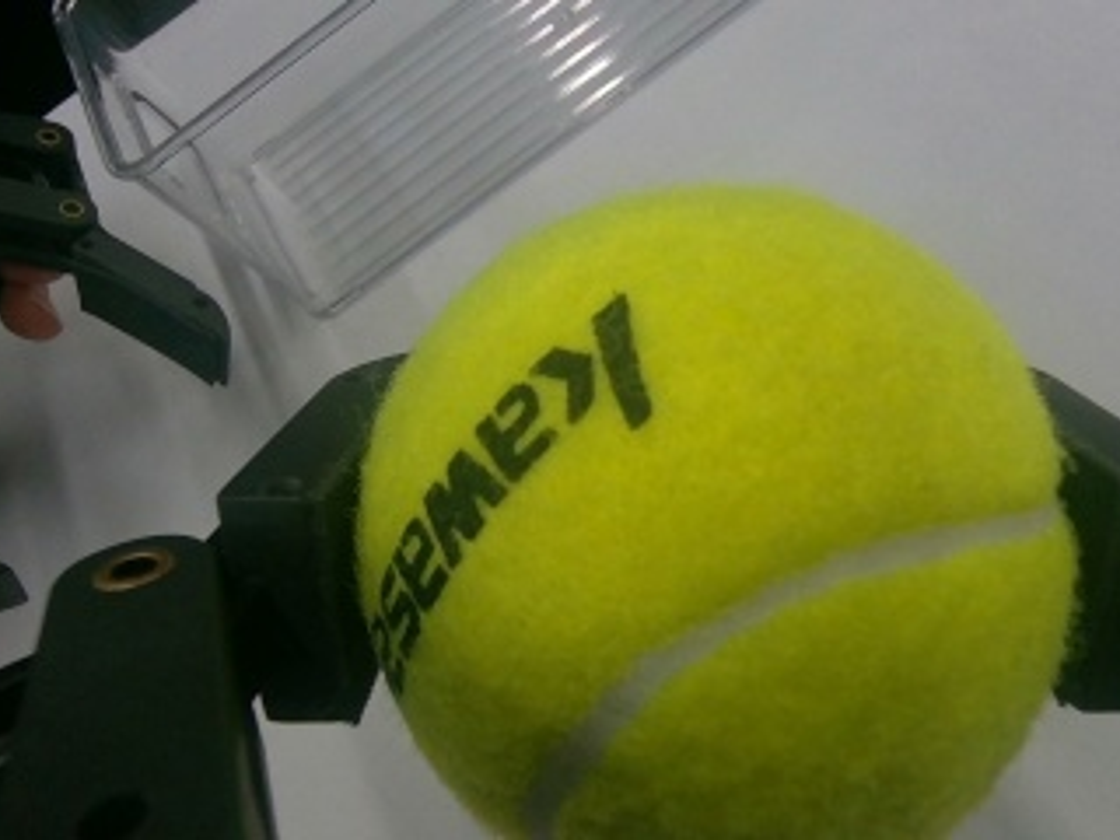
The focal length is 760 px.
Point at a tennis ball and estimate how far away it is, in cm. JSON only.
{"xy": [715, 537], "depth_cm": 5.3}
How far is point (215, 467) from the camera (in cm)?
23.6
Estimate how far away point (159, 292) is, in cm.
18.0
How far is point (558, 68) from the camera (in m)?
0.254
